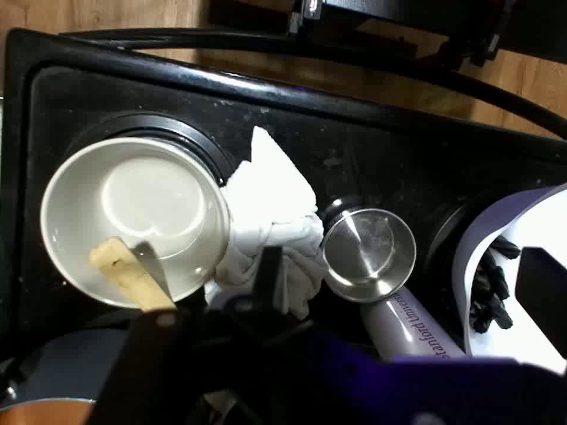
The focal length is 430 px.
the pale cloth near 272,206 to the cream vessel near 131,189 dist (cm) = 15
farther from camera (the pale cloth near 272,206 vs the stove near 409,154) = stove
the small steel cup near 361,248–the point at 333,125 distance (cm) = 15
